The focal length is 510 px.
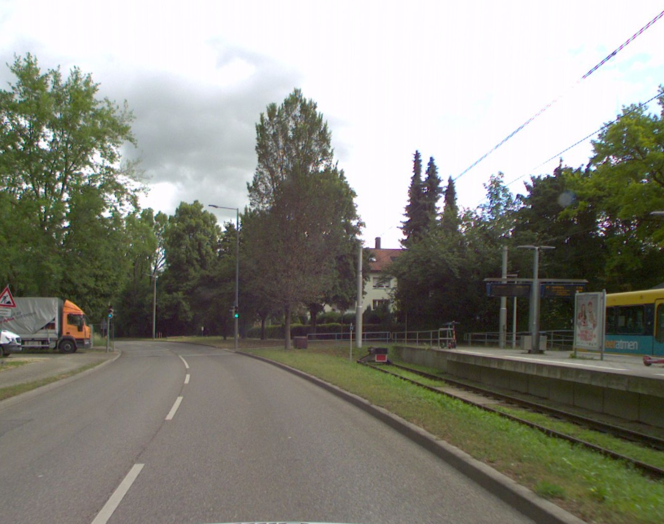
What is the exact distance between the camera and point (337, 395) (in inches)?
450

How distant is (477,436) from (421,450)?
0.70m

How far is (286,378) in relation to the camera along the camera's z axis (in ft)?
50.0

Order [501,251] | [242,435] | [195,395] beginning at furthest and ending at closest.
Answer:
[501,251]
[195,395]
[242,435]

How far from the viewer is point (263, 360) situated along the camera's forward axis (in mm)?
23731

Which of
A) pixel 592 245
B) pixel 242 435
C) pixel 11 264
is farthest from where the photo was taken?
pixel 592 245

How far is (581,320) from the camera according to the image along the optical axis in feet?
61.7

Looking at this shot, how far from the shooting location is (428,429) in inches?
269

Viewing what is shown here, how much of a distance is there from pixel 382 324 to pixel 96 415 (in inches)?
1438

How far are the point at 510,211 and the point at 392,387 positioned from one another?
36.2 metres

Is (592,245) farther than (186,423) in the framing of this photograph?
Yes

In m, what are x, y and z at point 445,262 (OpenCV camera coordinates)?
(7.83, 0.16, 39.11)

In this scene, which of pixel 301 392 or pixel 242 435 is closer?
pixel 242 435

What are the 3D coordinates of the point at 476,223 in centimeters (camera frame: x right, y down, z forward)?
(1076, -275, 4252)

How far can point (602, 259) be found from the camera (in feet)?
138

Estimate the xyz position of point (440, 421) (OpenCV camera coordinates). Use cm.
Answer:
(148, 222, 728)

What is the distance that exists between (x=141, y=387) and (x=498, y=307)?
3251 centimetres

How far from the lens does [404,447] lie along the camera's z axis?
6.49 meters

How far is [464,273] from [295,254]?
16.2 meters

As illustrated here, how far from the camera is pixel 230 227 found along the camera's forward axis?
5108 cm

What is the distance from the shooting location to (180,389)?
12681mm

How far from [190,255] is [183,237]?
141 inches

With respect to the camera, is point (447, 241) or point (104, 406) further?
point (447, 241)
